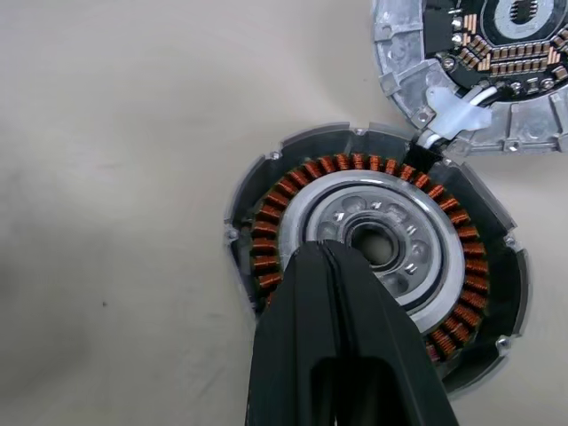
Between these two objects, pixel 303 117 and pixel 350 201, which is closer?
pixel 350 201

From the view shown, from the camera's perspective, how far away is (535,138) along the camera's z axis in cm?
11.7

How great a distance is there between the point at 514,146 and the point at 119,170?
0.149m

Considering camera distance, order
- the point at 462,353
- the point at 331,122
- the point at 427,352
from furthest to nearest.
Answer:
1. the point at 331,122
2. the point at 462,353
3. the point at 427,352

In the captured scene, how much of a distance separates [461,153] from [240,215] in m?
0.081

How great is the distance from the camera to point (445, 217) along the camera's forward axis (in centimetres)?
11.8

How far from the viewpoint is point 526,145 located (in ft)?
0.388

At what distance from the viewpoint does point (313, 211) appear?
11.5 cm

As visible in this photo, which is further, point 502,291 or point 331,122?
point 331,122

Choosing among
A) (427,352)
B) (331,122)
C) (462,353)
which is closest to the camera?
(427,352)

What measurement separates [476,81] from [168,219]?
0.398 feet

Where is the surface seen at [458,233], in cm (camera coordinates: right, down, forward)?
(6.0, 0.7, 11.8)

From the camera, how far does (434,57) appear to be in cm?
11.7

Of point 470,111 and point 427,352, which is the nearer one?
point 427,352

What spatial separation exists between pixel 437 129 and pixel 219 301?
3.83 inches

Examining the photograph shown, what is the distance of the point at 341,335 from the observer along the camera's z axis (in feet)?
0.206

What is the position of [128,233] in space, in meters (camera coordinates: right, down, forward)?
(-0.058, 0.007, 0.131)

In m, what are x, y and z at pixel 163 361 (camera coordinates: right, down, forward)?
(-0.038, 0.047, 0.111)

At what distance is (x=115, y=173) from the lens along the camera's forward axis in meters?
0.143

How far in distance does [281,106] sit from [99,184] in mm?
88

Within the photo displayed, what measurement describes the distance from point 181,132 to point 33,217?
2.65 inches

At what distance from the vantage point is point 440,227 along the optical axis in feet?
0.382

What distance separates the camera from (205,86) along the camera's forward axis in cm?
17.1
